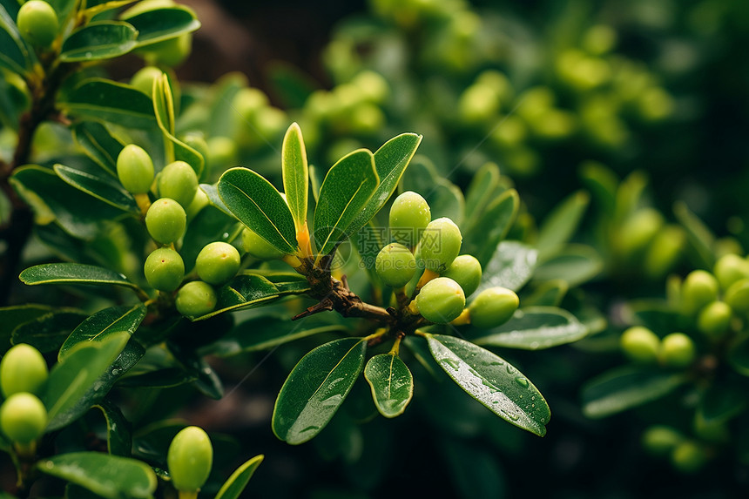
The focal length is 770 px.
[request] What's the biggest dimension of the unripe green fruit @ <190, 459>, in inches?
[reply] Maybe 0.5 inches.
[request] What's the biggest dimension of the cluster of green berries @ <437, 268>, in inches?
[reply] Maybe 1.3 inches.
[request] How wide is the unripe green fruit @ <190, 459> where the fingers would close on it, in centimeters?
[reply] 0.9 centimeters or so.
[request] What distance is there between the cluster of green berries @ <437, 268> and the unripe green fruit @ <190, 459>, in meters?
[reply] It comes to 0.063 meters.
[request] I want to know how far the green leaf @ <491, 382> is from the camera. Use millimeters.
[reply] That's 158 millimeters.
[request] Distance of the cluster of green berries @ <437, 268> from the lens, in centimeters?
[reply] 16.4 centimeters from the camera.
